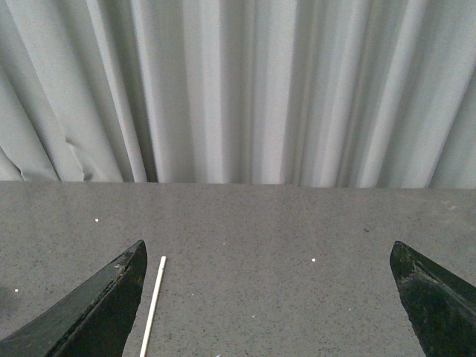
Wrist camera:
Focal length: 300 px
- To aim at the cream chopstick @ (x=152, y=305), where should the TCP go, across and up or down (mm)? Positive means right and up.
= (-126, -280)
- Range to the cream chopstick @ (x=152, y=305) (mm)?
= 405
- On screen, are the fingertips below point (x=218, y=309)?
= no
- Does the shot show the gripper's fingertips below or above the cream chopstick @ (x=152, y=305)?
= above
